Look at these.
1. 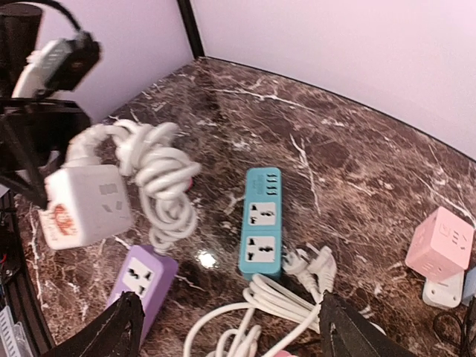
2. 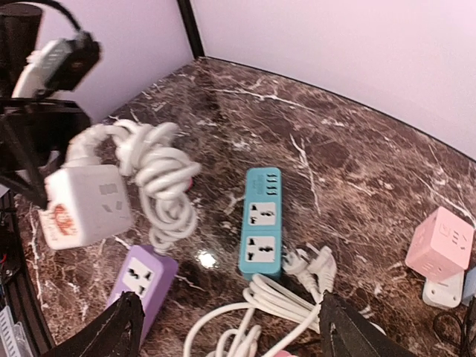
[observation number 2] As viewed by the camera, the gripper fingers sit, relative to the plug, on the right.
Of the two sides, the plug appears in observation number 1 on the left.
